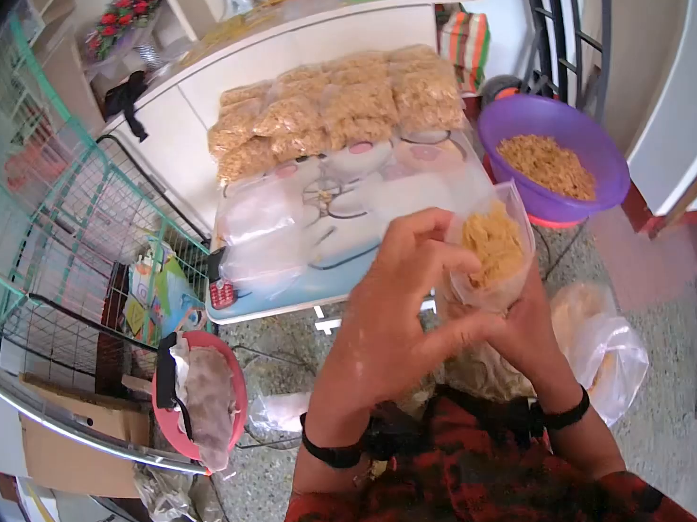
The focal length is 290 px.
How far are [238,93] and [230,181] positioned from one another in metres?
0.27

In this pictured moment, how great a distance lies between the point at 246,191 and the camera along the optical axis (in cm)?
54.5

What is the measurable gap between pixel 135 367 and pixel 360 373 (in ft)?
3.99

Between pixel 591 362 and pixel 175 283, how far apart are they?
4.808ft

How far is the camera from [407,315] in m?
0.17

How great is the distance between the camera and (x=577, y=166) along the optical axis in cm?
52.5

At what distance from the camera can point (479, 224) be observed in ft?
0.71

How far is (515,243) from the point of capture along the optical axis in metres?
0.21

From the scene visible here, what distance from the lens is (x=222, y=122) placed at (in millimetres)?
572

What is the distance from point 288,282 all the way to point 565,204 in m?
0.56

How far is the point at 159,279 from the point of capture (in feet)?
4.00

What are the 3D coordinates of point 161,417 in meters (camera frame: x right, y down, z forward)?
(-0.482, 0.385, 0.542)

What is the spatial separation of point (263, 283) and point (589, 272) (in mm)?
1148

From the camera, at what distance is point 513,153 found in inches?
23.64

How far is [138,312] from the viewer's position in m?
1.35

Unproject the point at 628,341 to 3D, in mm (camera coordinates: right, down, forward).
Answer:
(608, 175, 393)

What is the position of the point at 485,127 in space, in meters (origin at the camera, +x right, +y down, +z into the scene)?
(0.283, -0.285, 0.517)
